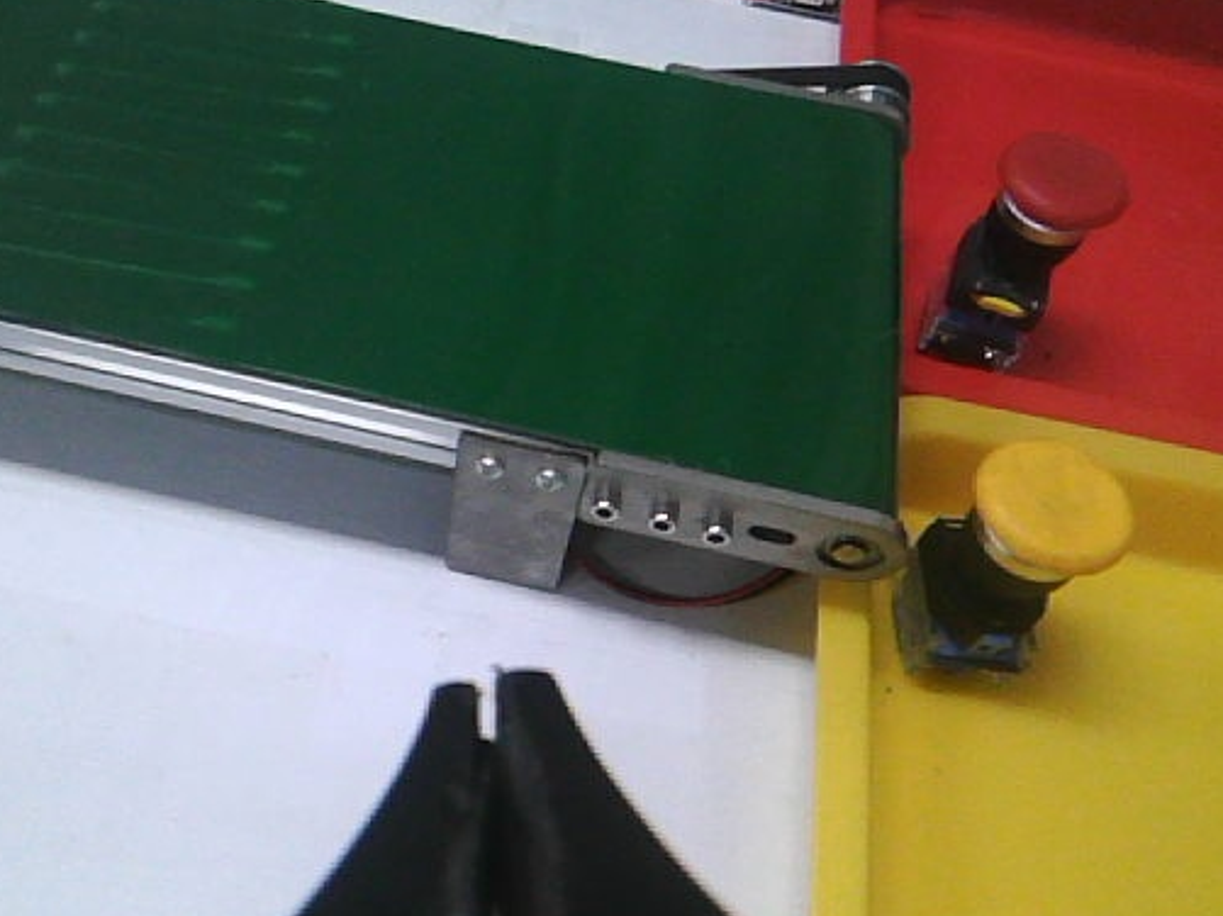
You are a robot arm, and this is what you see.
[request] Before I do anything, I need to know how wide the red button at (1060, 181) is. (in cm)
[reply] 3.7 centimetres
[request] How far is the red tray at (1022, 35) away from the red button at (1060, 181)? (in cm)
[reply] 19.4 centimetres
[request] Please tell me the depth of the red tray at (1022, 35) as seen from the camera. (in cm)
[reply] 51.9 centimetres
